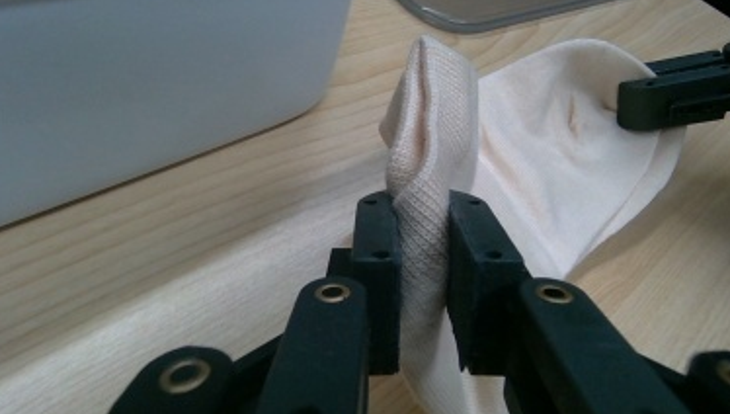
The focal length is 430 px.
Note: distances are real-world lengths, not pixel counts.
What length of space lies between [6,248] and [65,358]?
0.136ft

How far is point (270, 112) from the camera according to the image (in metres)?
0.17

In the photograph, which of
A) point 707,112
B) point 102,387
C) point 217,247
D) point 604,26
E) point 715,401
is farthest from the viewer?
point 604,26

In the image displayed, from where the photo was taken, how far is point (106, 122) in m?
0.12

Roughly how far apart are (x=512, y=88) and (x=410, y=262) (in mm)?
120

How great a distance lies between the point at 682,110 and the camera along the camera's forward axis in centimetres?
17.2

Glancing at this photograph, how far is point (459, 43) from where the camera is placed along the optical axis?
25.9cm

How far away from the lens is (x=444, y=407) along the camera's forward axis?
3.64 inches

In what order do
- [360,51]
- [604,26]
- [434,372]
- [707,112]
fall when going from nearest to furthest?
[434,372]
[707,112]
[360,51]
[604,26]

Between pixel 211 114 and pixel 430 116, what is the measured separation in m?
0.08

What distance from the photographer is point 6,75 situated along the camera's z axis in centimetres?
9.7

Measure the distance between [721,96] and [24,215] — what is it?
10.11 inches

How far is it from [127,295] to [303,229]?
0.198 ft

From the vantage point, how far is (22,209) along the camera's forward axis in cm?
13.2

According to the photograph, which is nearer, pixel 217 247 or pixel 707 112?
pixel 217 247

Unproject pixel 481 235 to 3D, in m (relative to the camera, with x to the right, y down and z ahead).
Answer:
(0.023, 0.006, 0.084)

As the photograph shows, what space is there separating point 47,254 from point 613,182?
214 millimetres

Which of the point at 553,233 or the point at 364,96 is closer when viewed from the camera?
the point at 553,233

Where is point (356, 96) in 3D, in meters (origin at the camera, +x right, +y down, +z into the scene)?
(-0.004, -0.055, 0.210)

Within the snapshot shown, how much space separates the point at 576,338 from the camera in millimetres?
59

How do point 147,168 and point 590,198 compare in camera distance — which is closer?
point 147,168

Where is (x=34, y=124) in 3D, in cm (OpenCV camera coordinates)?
(-8.5, -2.1, 11.1)

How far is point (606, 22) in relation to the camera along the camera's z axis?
13.01 inches
